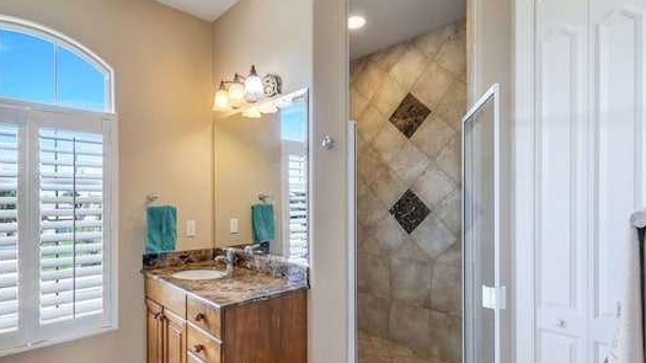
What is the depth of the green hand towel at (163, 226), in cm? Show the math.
Edges: (161, 205), (160, 253)
Real size ≈ 36.2 cm
Size in pixels = sqrt((161 - 160)^2 + (253 - 205)^2) = 48 px
Focal length ≈ 330 px
Distance from the camera = focal length * real size / size in pixels = 330 * 36.2 / 48 = 248.9 cm
